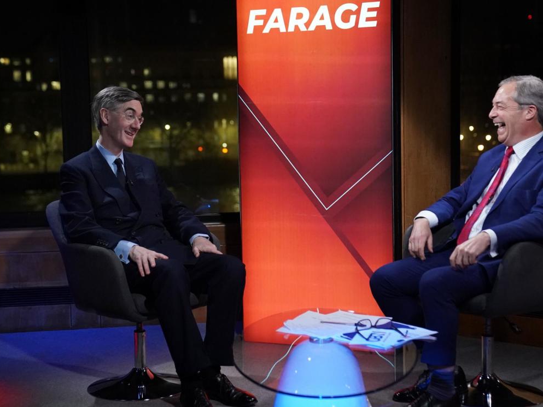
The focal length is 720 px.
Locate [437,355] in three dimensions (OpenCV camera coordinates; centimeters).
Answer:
(65, 60, 282)

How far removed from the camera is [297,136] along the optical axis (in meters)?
3.97

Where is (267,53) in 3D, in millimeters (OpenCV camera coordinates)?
(-21, -826, 3978)

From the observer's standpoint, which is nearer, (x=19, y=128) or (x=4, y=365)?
(x=4, y=365)

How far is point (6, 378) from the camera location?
3638 mm

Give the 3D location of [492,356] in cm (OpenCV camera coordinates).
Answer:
(100, 69, 324)

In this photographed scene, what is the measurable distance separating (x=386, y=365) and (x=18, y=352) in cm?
255

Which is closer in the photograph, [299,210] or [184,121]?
[299,210]

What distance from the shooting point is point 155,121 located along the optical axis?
195 inches

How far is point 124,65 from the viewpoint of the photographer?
16.0 feet

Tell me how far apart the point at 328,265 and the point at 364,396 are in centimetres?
171

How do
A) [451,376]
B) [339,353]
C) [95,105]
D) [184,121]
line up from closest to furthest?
[339,353] < [451,376] < [95,105] < [184,121]

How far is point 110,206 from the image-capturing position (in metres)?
3.33

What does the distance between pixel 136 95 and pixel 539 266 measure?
198cm

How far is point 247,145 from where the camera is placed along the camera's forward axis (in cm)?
405

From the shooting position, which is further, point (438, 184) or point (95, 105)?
point (438, 184)

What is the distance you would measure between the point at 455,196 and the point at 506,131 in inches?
16.5

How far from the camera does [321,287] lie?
3.99 metres

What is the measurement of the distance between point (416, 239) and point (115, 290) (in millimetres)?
1339

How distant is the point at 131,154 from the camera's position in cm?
357

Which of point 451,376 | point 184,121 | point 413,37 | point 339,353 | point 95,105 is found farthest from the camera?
point 184,121

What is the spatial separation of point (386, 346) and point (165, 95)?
10.1 feet

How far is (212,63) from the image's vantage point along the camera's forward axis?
4940 millimetres
